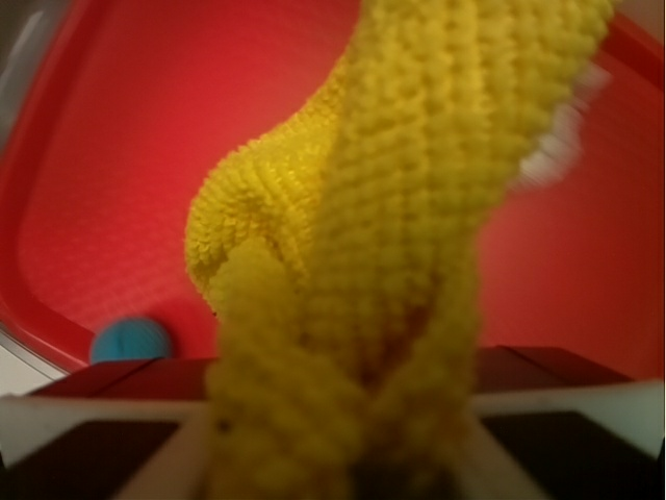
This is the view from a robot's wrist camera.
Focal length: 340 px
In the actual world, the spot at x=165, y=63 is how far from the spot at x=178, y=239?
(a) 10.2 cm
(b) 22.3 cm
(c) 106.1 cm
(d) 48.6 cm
(a)
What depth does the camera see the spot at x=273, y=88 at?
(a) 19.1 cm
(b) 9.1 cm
(a)
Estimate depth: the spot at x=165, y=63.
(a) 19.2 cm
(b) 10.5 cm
(a)
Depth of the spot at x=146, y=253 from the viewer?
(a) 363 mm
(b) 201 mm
(b)
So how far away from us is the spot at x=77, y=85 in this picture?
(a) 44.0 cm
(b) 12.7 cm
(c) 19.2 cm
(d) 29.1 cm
(c)
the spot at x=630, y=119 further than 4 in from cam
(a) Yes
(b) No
(a)
